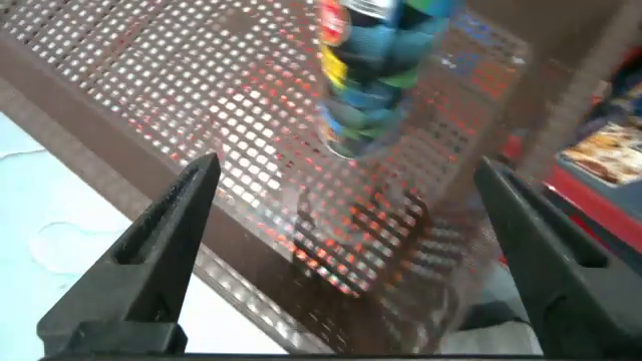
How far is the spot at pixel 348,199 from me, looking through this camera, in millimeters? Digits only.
280
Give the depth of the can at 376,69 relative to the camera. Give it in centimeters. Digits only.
14.0
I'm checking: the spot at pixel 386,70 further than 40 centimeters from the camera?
No.
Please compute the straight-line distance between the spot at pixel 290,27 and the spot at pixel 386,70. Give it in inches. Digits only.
8.0
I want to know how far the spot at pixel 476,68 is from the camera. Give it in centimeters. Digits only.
29.2
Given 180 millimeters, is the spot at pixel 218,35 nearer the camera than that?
No.
